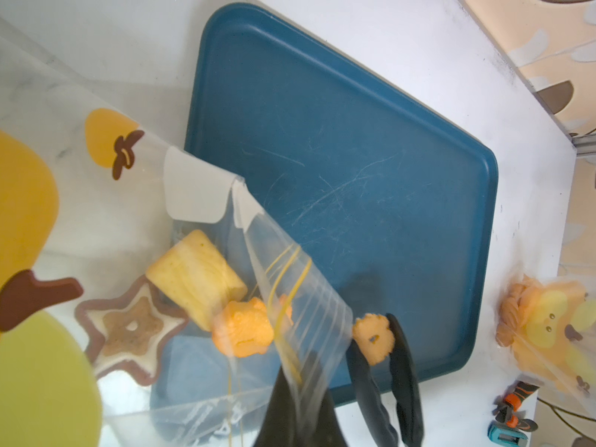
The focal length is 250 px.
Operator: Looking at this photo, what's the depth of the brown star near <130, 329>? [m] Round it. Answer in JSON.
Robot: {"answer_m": 0.14}
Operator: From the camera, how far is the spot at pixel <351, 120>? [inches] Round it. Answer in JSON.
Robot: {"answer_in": 8}
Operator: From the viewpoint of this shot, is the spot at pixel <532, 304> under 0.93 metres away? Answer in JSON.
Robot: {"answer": true}
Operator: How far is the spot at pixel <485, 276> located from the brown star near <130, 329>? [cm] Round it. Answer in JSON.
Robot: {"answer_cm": 43}
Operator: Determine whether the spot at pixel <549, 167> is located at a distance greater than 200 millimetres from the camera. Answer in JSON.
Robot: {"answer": true}
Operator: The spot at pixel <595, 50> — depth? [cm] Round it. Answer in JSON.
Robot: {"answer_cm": 34}
